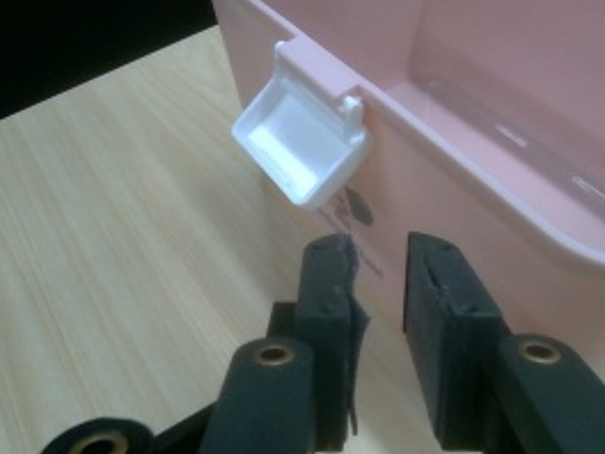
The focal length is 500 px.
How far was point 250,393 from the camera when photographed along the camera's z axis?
0.062 m

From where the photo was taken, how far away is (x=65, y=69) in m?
0.510

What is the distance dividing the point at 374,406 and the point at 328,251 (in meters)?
0.137

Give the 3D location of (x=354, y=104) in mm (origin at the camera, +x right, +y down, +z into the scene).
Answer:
(14, -34, 138)

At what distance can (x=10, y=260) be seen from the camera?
0.284 metres

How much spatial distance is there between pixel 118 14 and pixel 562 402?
550mm

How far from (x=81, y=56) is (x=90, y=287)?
33.4 centimetres

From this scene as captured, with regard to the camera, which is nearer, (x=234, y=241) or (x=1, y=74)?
(x=234, y=241)

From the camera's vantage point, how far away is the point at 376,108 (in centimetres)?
13.7

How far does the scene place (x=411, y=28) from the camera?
312mm

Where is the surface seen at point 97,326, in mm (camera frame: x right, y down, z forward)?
(-102, 50, 252)

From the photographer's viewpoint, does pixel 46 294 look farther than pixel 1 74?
No

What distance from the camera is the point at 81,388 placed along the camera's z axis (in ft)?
0.763

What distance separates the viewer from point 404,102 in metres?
0.327

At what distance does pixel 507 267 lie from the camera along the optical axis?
0.123 metres

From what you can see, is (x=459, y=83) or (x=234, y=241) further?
(x=459, y=83)

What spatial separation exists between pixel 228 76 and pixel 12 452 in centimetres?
26.3

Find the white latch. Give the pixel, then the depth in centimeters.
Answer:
(303, 141), 16.1 centimeters
